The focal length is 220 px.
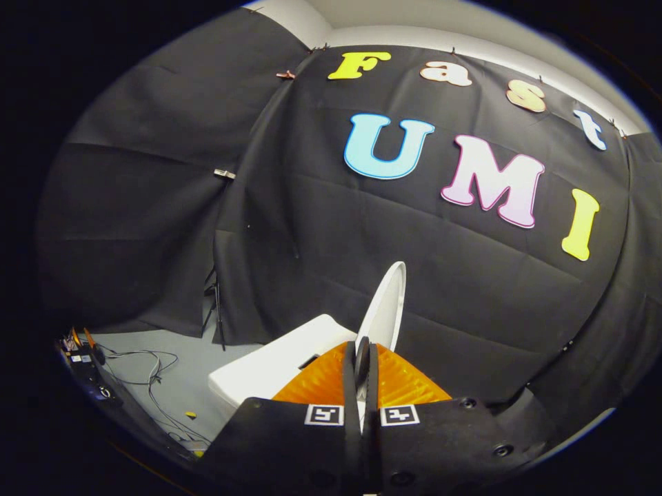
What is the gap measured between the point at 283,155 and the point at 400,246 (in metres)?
0.718

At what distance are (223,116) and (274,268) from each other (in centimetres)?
85.7

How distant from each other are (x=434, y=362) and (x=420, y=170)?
36.80 inches

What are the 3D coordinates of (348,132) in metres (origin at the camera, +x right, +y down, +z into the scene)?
(0.056, -0.572, 0.835)

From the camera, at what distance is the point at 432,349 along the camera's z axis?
30.69 inches

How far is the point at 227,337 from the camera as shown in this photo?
115.4 cm

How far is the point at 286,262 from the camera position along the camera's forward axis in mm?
1044

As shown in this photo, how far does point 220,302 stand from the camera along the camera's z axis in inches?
44.02

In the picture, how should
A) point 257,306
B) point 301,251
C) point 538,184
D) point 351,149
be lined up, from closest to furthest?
1. point 538,184
2. point 351,149
3. point 301,251
4. point 257,306

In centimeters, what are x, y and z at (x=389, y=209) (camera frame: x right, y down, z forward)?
(22.0, -16.8, 81.1)

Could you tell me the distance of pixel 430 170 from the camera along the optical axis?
0.720 m

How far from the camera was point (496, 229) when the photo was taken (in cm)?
62.8

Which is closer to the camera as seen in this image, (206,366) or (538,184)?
(538,184)

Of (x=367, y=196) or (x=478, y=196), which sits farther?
(x=367, y=196)

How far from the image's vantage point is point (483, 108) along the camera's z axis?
0.570 m

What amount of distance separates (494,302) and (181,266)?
54.30 inches

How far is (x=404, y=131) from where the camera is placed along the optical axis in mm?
738

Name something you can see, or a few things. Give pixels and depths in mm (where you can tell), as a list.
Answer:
- white toilet lid (386, 303)
- tank (276, 365): 353 mm
